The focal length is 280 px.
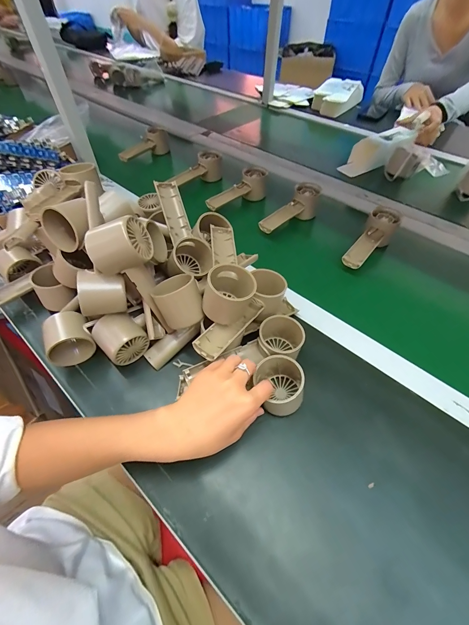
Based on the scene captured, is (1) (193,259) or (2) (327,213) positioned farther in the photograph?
(2) (327,213)

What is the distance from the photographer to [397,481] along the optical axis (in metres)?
0.300

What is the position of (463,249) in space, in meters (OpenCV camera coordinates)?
(0.435, -0.121, 0.526)

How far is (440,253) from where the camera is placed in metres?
0.544

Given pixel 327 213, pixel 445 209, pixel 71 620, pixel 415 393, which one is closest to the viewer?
pixel 71 620

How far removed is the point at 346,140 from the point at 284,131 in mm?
250

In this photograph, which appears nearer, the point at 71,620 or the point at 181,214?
the point at 71,620

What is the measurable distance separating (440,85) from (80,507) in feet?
5.336

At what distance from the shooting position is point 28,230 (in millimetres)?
393

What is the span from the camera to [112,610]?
317 mm

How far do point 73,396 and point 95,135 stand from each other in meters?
1.310

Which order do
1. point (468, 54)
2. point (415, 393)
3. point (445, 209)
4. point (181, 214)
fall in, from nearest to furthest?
point (415, 393) → point (181, 214) → point (445, 209) → point (468, 54)

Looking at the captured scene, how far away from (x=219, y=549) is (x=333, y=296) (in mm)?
564

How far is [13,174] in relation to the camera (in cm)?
53.6

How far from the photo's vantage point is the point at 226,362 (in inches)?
11.99

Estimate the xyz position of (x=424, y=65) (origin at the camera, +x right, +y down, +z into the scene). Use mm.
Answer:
(708, -920, 1032)

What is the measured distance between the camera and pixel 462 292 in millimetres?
558

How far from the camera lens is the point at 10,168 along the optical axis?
21.10 inches

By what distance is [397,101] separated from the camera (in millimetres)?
1074

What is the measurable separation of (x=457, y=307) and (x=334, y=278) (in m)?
0.250

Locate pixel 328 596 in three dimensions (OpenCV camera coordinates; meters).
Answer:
(0.085, 0.257, 0.251)

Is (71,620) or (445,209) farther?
(445,209)
